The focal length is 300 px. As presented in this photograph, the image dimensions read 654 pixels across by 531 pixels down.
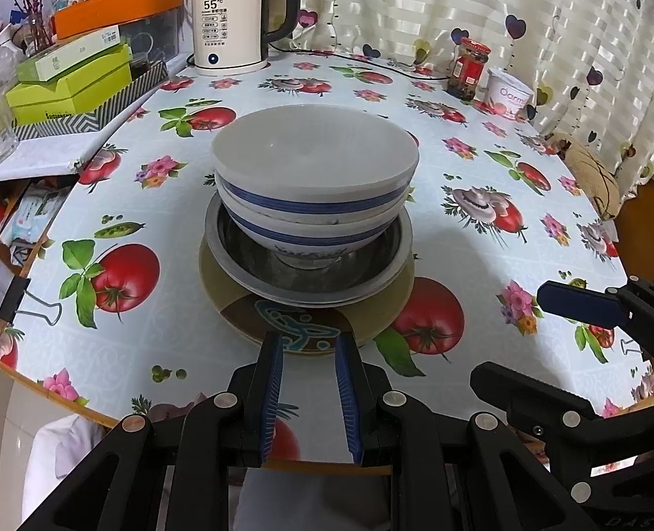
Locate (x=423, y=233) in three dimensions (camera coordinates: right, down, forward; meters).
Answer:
(0.091, -0.030, 0.276)

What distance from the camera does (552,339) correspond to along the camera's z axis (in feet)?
0.743

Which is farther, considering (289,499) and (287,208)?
(289,499)

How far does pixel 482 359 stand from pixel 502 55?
759mm

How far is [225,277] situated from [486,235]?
0.846 ft

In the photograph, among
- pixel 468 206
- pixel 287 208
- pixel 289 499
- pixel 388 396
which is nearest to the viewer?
pixel 388 396

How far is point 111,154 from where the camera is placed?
296 millimetres

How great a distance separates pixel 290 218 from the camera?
0.428 ft

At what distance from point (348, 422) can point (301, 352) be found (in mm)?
83

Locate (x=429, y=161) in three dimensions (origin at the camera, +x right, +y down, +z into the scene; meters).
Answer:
(0.130, -0.129, 0.351)

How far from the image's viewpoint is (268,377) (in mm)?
90

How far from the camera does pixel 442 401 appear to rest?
0.188 metres

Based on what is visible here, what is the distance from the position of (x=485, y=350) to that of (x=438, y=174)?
0.706ft

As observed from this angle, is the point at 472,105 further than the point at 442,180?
Yes

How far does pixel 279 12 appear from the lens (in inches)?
17.14

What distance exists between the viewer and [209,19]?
364mm

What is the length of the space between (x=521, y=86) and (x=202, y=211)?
27.22 inches

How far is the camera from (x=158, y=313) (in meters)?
0.198

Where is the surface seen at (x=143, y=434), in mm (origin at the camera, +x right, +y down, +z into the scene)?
(-46, 44, 59)

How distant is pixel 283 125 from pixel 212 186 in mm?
133

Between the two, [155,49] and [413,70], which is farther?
[413,70]

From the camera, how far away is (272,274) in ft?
0.635

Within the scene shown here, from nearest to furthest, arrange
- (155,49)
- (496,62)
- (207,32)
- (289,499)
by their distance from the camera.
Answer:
(289,499)
(207,32)
(155,49)
(496,62)
